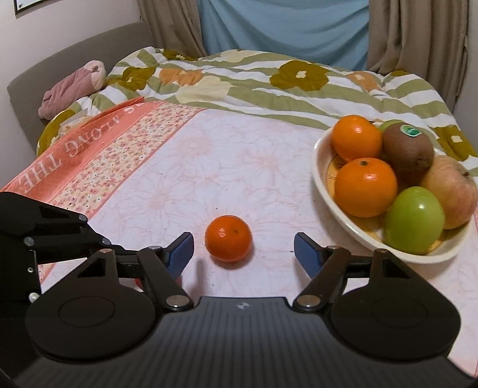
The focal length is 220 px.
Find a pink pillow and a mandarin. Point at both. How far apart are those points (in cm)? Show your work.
Pink pillow: pixel (71, 86), depth ≈ 76.7 cm
Mandarin: pixel (228, 238), depth ≈ 16.1 cm
Offset in the image plane ≈ 96.1 cm
Depth offset = 76.7 - 16.1 = 60.6 cm
Total distance = √(offset in the image plane² + depth offset²) = √(96.1² + 60.6²) = 113.6 cm
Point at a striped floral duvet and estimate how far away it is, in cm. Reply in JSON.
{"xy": [254, 83], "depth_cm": 86.7}
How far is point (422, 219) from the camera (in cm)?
12.9
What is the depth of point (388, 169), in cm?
16.1
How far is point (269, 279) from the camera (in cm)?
16.3
